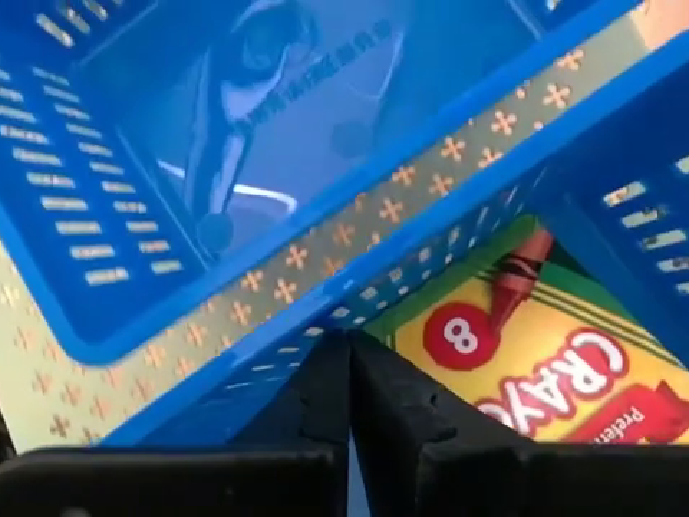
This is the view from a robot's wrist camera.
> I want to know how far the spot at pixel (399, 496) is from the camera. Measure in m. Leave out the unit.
0.068
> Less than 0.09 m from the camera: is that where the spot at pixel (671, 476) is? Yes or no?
yes
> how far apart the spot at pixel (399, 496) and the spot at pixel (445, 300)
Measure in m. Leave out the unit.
0.058
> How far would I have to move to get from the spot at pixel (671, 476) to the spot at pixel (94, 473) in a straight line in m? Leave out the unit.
0.044
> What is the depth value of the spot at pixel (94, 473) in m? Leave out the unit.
0.033
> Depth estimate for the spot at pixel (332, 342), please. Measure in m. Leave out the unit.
0.097
